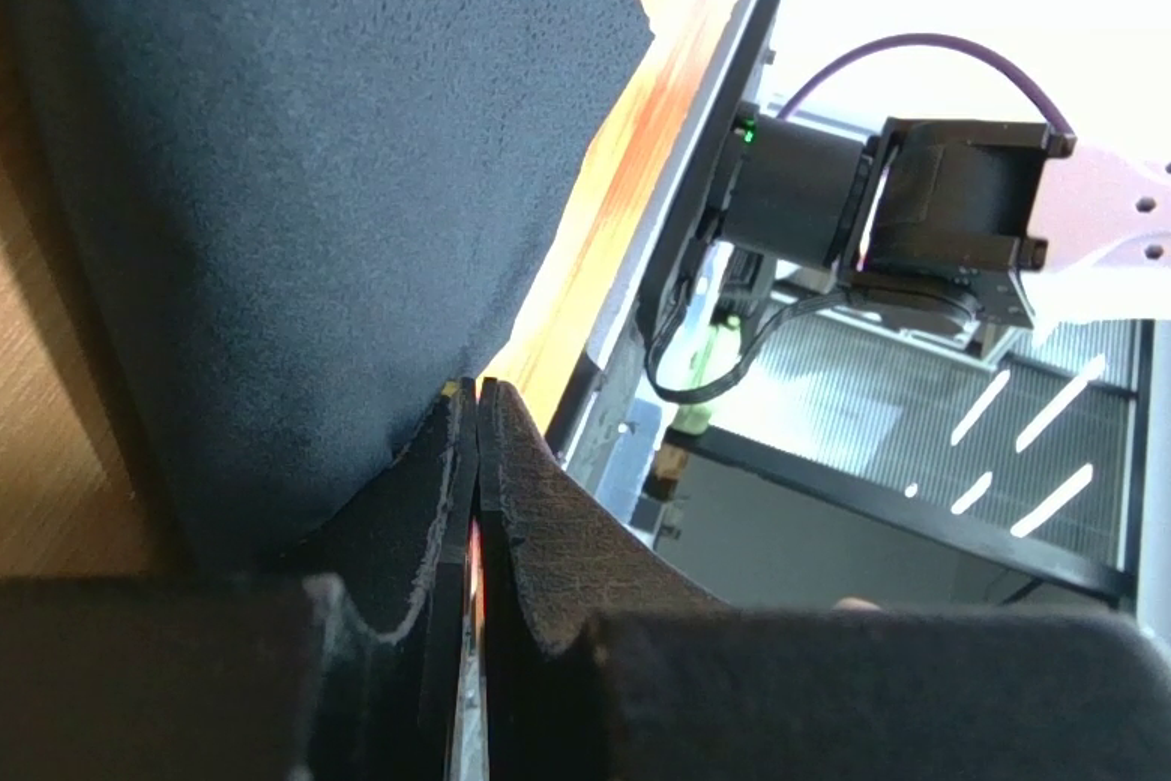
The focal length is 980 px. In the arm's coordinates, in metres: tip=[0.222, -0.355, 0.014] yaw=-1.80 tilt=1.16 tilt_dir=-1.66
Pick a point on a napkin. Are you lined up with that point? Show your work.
Napkin: at (295, 66)
Spot straight below the gripper: (417, 382)
Offset right in the image: about -0.038 m
Offset up in the image: about 0.079 m
Image right, in the arm's axes = (cos(yaw), sin(yaw)) = (cos(-1.80), sin(-1.80)) = (-0.227, -0.974)
Image up, in the arm's axes = (-sin(yaw), cos(yaw)) = (0.974, -0.227)
Move = offset right * image right + offset up * image up = -0.038 * (-0.227, -0.974) + 0.079 * (0.974, -0.227) = (0.086, 0.019) m
New position = tip + move = (0.222, -0.355) + (0.086, 0.019) = (0.308, -0.336) m
Distance to move = sqrt(0.086^2 + 0.019^2) = 0.088 m
Lined up (within 0.02 m)? 0.088 >= 0.02, so no
